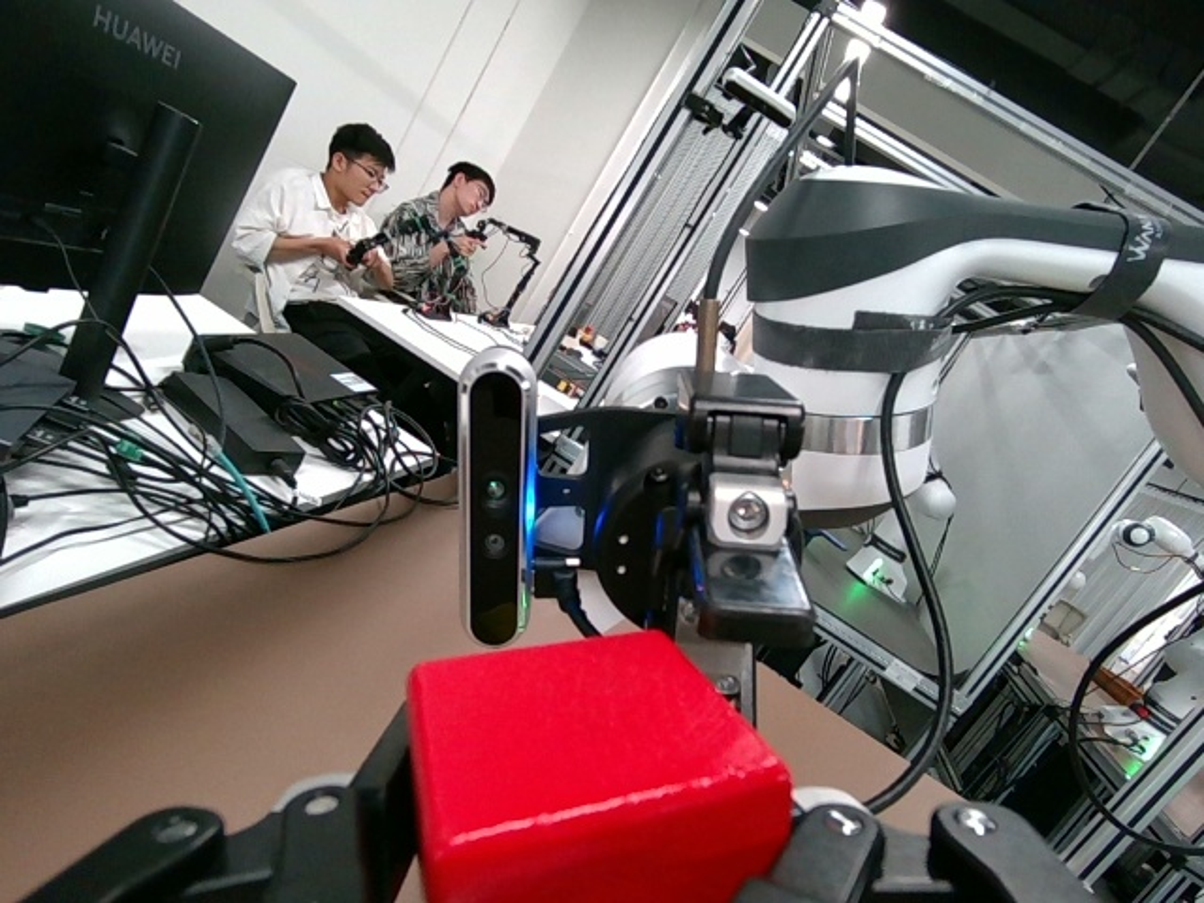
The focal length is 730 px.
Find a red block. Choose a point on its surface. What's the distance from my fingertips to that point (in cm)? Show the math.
Where the fingertips would meet: at (562, 735), depth ~ 16.4 cm
Red block: at (587, 772), depth ~ 9.9 cm
Ahead = object depth - fingertip depth = 9.9 - 16.4 = -6.5 cm
Right of the fingertips ~ 0.8 cm
Down from the fingertips ~ -2.0 cm
Distance = sqrt(ahead**2 + right**2 + down**2) = sqrt((-6.5)**2 + 0.8**2 + (-2.0)**2) = 6.8 cm
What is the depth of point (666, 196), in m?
1.241
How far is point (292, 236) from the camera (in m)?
2.404
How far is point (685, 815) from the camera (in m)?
0.095
